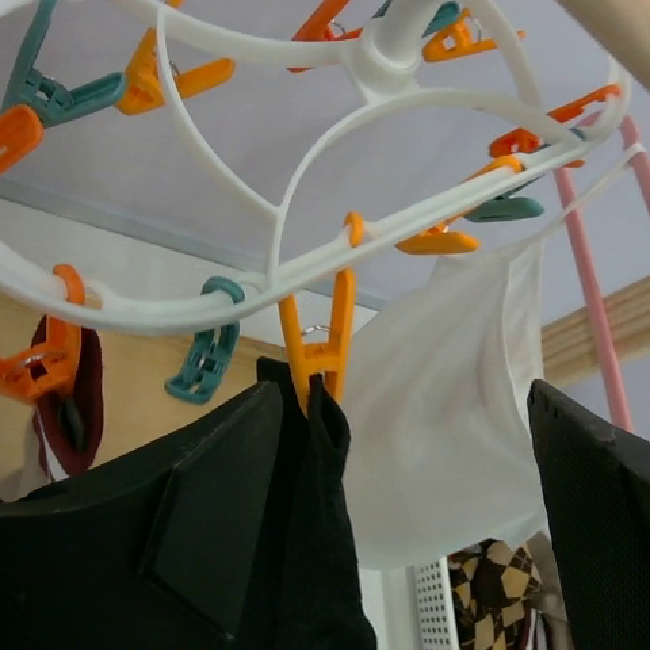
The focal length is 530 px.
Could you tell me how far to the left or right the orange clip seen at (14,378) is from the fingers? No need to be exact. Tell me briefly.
My estimate is 13 centimeters left.
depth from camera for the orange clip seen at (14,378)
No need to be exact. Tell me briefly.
17 centimeters from the camera.
